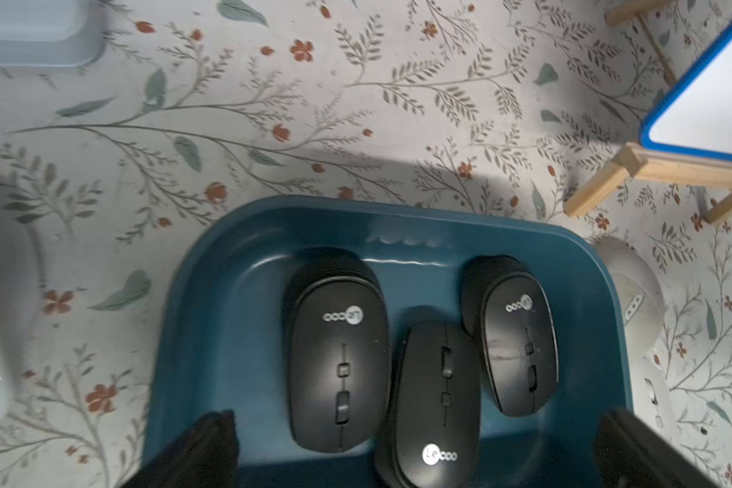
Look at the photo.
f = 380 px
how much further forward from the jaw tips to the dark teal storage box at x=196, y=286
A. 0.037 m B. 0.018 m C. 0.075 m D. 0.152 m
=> C. 0.075 m
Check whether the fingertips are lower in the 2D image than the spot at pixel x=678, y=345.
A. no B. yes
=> B. yes
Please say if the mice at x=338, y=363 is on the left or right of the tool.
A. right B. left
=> B. left
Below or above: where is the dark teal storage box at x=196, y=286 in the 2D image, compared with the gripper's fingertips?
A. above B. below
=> A. above
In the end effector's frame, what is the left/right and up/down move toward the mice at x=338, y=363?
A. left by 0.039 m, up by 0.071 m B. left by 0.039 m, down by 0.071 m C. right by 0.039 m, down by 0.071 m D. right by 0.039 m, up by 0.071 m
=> B. left by 0.039 m, down by 0.071 m
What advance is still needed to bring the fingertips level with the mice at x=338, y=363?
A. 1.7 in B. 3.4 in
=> B. 3.4 in
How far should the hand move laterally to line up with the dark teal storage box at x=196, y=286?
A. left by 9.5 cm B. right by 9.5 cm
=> A. left by 9.5 cm
